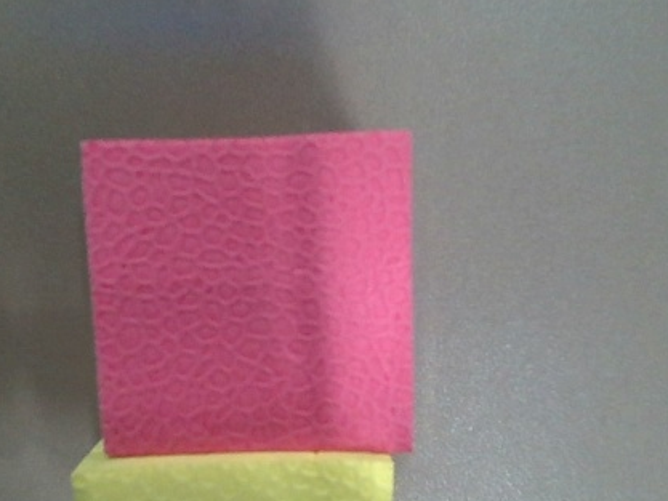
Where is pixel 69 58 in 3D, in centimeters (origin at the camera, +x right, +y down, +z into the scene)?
(-7.1, -5.2, 16.7)

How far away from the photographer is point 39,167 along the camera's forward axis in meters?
0.166

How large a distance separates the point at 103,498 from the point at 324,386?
0.045 metres

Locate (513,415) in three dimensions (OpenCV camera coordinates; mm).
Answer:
(50, 46, 173)

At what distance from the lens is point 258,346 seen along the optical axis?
11.1 cm

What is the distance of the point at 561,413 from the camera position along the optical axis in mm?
174

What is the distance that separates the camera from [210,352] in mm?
111

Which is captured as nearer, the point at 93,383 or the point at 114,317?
the point at 114,317

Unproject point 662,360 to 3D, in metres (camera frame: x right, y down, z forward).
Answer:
(0.091, 0.031, 0.175)

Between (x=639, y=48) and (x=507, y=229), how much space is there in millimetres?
58

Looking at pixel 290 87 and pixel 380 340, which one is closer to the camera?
pixel 380 340

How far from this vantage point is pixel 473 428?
17.3cm

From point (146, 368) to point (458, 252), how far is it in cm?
9.4

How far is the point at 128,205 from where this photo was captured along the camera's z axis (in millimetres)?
109

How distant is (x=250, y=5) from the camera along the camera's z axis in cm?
16.8

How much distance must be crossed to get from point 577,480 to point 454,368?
0.158ft

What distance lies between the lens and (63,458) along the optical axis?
168mm

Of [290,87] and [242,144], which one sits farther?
[290,87]

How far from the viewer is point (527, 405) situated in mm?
174

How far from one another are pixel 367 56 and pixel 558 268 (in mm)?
77

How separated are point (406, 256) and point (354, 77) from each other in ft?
0.244
